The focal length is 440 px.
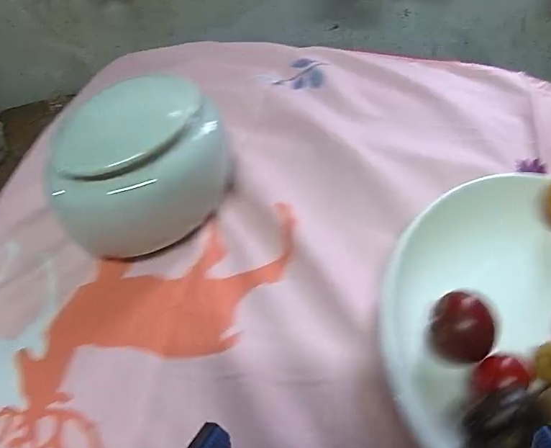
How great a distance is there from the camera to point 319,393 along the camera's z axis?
22.7 centimetres

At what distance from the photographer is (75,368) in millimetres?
252

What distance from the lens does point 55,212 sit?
279 mm

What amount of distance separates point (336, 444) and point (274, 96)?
0.291 metres

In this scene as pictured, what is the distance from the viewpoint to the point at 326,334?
0.249 metres

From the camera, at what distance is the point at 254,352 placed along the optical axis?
0.246 meters

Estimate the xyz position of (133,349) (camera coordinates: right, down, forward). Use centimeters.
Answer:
(-9.1, 7.2, 25.7)

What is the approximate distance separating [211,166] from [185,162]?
2.4 cm

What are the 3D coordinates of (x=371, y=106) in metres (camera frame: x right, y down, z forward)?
(0.081, -0.107, 0.381)

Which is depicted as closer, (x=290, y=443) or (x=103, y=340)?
(x=290, y=443)

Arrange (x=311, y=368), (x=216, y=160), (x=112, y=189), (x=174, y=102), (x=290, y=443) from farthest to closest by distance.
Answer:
(x=216, y=160)
(x=174, y=102)
(x=112, y=189)
(x=311, y=368)
(x=290, y=443)

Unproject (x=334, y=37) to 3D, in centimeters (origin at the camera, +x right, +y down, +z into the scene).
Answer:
(10.4, -40.1, 88.1)

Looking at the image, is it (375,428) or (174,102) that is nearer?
(375,428)

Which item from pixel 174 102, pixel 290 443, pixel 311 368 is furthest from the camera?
pixel 174 102

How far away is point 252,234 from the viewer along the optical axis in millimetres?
303

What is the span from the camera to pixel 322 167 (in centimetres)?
33.0

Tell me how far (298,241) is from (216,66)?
0.241 meters

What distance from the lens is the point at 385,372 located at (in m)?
0.230

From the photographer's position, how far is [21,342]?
0.875 feet

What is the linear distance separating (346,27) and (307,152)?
25.04 inches

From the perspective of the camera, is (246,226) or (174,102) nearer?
(174,102)

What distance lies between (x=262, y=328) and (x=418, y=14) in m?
0.784
